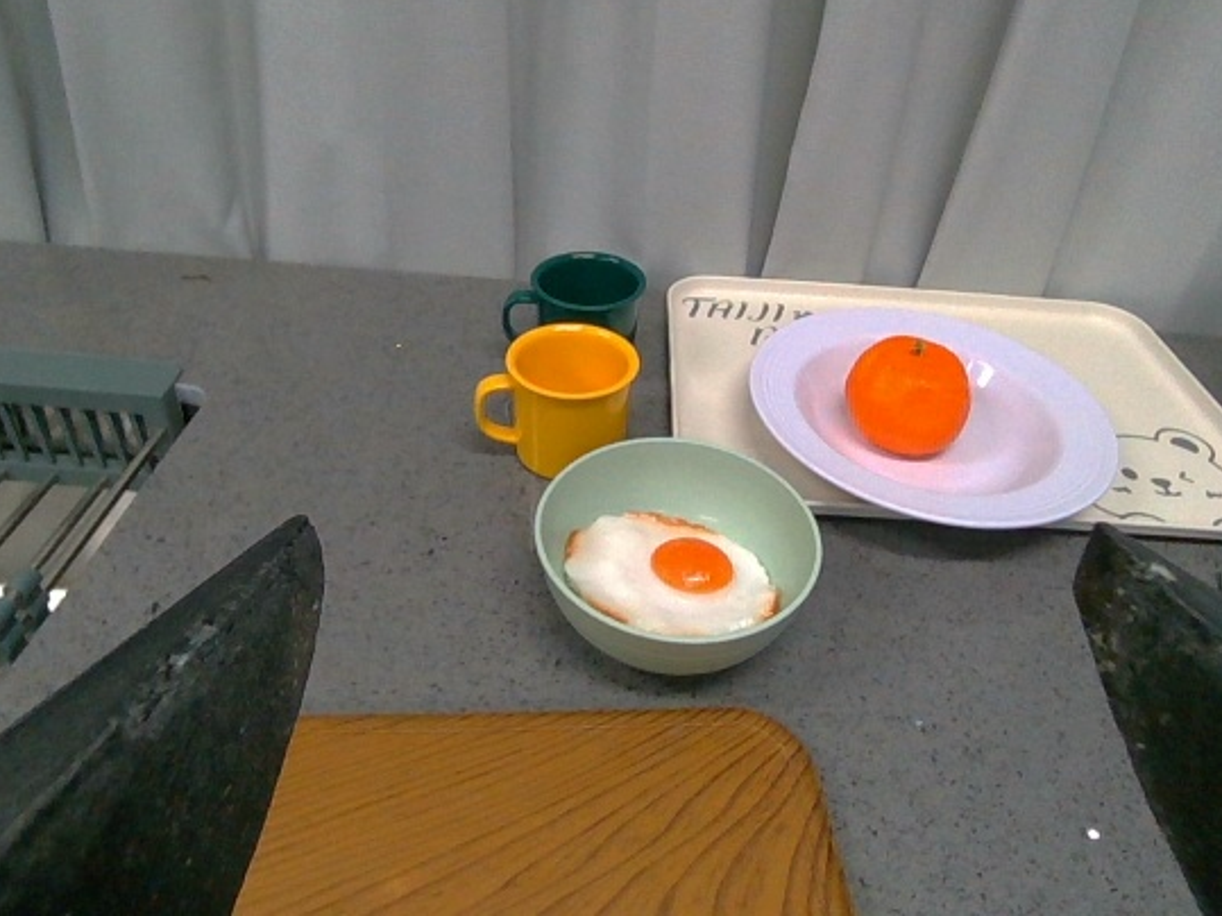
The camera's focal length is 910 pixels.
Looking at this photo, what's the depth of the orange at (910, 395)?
About 54.1cm
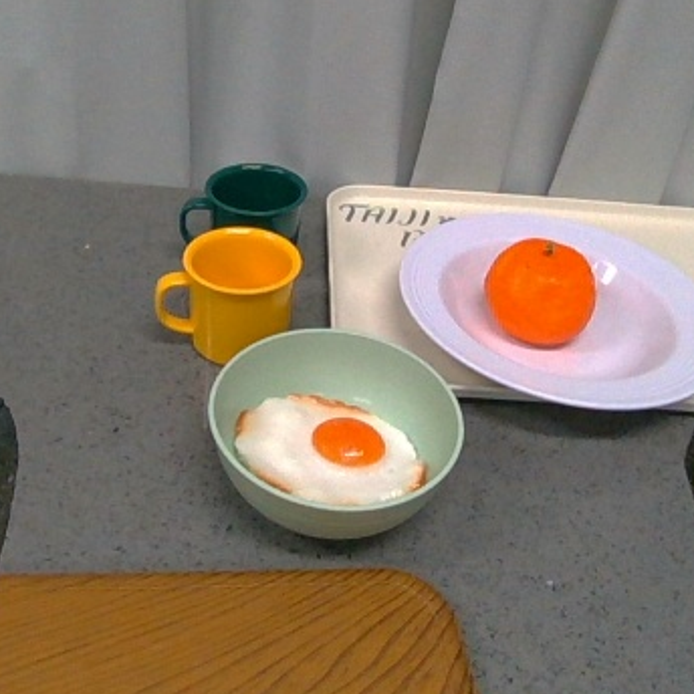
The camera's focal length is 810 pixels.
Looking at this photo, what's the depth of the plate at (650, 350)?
About 56.7cm
